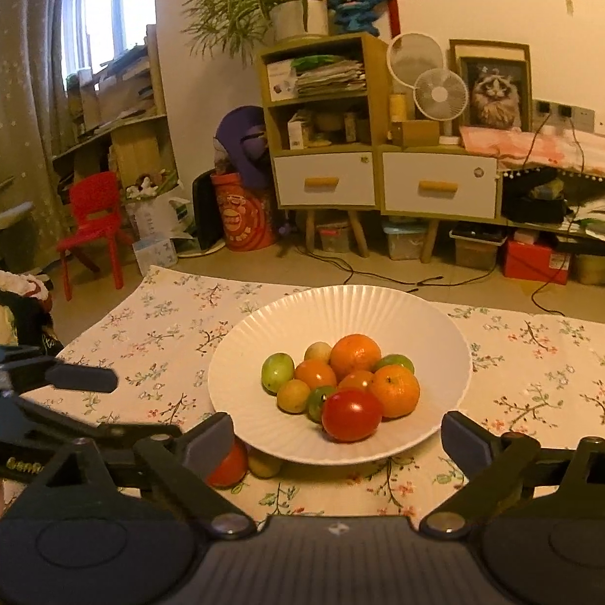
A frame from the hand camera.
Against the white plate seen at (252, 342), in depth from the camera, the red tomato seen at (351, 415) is closer.
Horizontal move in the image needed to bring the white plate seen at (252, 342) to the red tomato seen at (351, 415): right.
